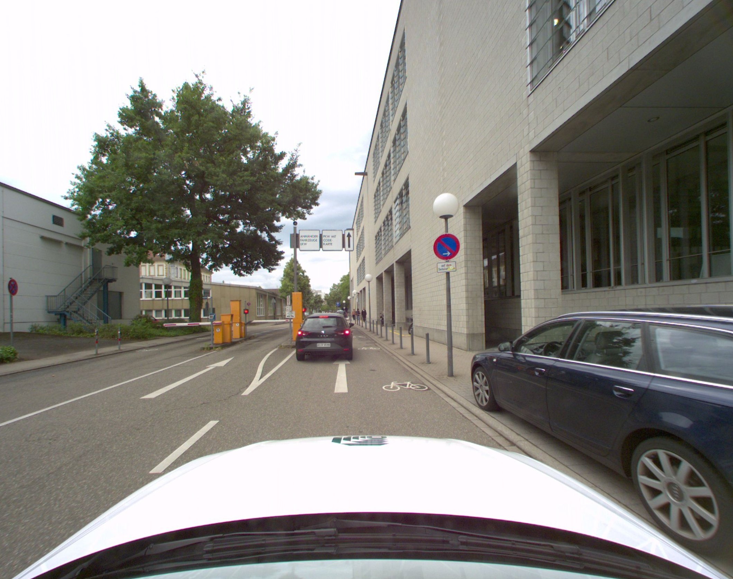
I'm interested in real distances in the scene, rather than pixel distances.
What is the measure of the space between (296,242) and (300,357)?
829 cm

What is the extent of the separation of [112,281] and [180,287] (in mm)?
16491

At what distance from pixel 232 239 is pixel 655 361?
2971 cm

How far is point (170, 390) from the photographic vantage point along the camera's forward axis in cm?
630

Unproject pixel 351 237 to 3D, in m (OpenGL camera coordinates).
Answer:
(-0.79, 2.59, -17.10)

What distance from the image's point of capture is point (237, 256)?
30.0 metres

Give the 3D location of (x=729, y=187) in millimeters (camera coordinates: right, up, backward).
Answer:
(6337, 1741, -6223)

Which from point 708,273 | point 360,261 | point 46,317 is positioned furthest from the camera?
point 360,261

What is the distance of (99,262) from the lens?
24865 mm

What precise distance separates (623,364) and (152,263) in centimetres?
2292

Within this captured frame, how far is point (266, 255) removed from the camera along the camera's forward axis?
28.7m

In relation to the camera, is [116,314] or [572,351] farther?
[116,314]

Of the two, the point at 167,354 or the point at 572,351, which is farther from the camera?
the point at 167,354

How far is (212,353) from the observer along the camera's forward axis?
12.1m

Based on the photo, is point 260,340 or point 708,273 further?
point 260,340

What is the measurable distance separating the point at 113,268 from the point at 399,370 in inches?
1112

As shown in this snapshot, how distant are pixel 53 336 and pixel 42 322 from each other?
15.5ft

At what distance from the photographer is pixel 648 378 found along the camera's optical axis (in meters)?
2.39

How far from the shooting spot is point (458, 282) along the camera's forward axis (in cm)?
1183

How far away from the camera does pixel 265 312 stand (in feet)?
166

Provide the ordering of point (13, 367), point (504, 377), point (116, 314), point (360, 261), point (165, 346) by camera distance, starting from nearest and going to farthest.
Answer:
point (504, 377) → point (13, 367) → point (165, 346) → point (116, 314) → point (360, 261)

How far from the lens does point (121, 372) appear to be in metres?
8.60

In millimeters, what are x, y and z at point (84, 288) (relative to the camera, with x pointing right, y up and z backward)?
(-19636, 83, -22615)
